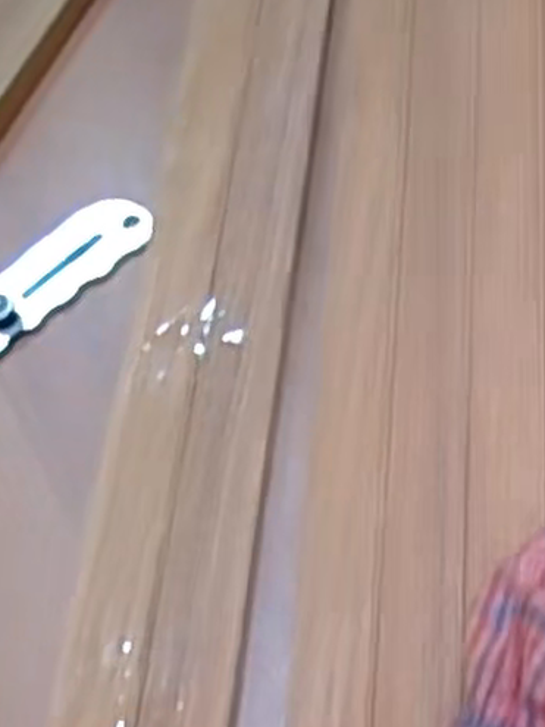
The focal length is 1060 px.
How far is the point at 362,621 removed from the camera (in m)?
0.39

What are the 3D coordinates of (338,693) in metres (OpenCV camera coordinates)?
(0.024, 0.120, 0.379)

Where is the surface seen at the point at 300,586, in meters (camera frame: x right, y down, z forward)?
(0.011, 0.085, 0.403)

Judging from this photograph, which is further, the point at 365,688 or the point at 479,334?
the point at 479,334

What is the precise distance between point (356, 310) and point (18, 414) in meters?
0.15

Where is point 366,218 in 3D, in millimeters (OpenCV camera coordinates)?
(42, -65, 474)

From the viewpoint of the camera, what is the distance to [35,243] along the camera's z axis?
1.584 feet

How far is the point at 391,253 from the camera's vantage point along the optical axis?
0.47 meters

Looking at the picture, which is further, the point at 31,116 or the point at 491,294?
the point at 31,116

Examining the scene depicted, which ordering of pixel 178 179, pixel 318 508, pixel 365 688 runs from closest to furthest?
1. pixel 365 688
2. pixel 318 508
3. pixel 178 179

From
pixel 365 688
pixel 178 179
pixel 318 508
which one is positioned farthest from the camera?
pixel 178 179

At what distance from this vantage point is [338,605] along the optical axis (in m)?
0.40

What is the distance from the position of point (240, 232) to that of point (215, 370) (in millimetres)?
67

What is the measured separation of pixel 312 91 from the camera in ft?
1.64

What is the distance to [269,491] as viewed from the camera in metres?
0.42

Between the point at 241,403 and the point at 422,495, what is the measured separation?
83mm

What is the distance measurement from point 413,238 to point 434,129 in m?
0.06

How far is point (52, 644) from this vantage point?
41.2 centimetres

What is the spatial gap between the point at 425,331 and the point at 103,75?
196 mm

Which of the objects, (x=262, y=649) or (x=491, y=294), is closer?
(x=262, y=649)

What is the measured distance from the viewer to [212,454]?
43.0 centimetres

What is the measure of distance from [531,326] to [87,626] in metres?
0.22

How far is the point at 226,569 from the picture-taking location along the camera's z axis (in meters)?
0.41
